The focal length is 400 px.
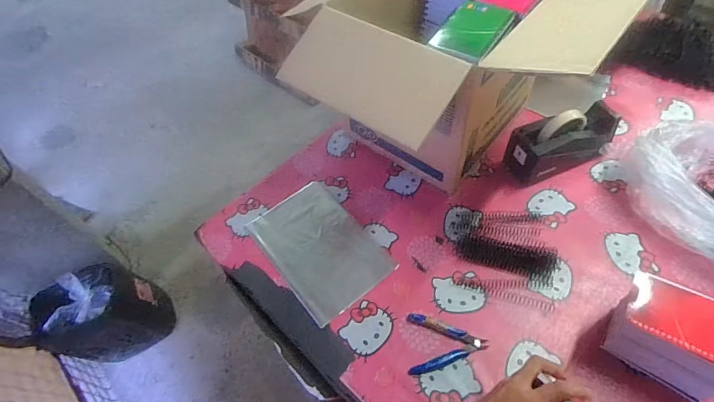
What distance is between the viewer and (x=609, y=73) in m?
0.93

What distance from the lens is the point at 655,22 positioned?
0.92 m

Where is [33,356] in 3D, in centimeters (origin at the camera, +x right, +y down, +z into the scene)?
(-95.3, 46.1, 119.4)

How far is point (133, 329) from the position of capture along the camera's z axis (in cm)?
150.1

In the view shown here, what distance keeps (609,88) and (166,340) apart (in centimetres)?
174.7

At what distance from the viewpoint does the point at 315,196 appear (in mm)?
809

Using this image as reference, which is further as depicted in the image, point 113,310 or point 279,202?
point 113,310

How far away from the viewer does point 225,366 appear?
1546 mm

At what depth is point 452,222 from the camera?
0.74 metres

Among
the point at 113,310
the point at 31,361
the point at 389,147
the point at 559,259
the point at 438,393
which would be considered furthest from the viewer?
the point at 113,310

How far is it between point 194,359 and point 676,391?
5.098ft

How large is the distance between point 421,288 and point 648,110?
67.5 cm

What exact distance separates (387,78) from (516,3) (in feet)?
0.84

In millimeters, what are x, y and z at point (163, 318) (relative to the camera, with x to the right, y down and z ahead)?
(-769, 469, 1603)

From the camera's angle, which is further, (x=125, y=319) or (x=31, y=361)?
(x=125, y=319)

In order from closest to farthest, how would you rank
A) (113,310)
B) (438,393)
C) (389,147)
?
(438,393) < (389,147) < (113,310)

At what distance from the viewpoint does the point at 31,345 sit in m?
1.26

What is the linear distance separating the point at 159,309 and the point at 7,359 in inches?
19.98

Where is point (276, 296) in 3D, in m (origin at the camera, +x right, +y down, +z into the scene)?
(-0.139, 0.166, 0.692)

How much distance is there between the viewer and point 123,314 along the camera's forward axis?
1441mm

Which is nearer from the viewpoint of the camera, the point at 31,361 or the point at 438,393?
the point at 438,393

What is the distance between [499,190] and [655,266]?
0.28m

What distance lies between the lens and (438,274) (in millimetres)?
687
